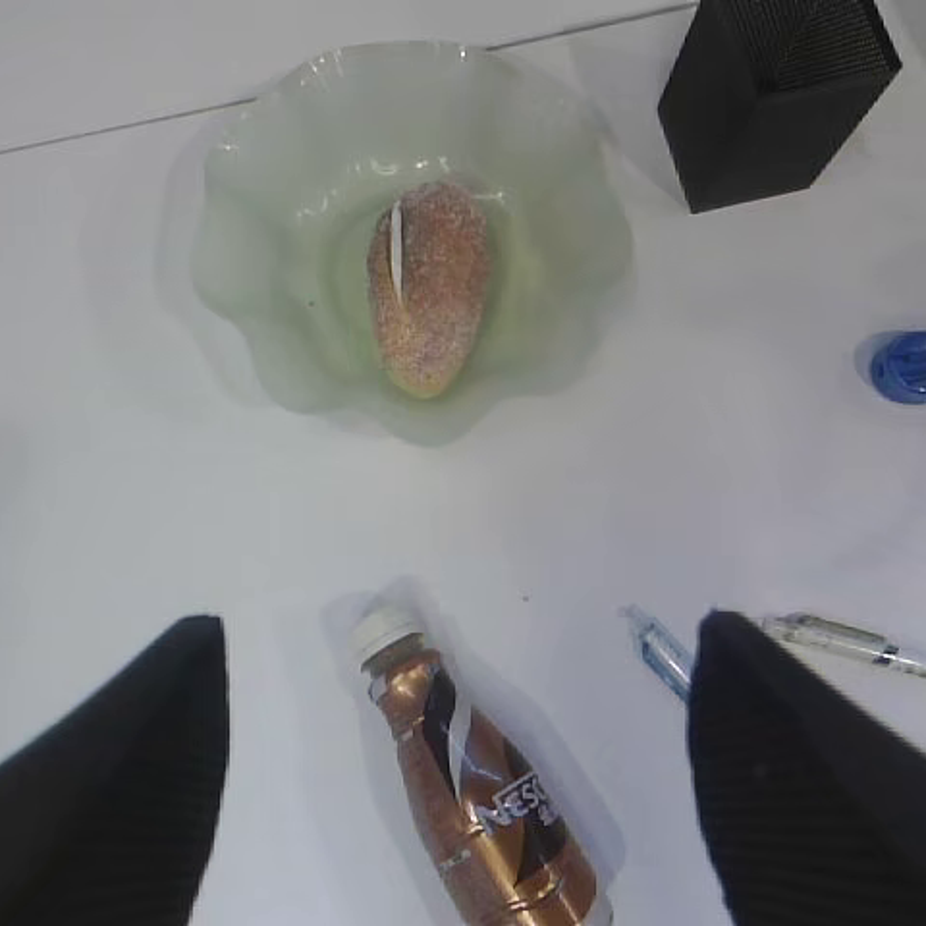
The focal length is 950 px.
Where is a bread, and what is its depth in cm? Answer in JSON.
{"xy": [429, 294], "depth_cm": 45.5}
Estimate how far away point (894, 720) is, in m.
0.462
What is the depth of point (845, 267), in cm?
53.0
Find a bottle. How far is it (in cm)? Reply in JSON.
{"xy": [506, 857], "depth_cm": 38.7}
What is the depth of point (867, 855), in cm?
7.6
